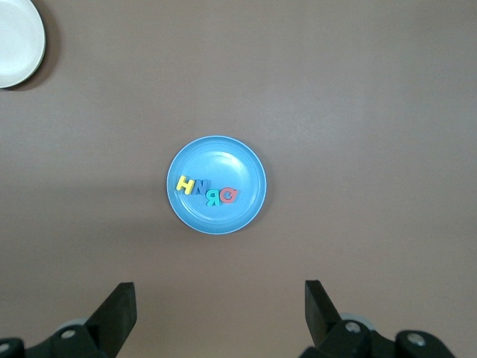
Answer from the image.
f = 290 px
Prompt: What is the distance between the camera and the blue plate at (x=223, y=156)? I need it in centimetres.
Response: 58.5

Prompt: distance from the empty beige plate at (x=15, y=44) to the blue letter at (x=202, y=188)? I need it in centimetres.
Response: 46.6

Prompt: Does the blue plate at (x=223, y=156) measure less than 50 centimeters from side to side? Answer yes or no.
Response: yes

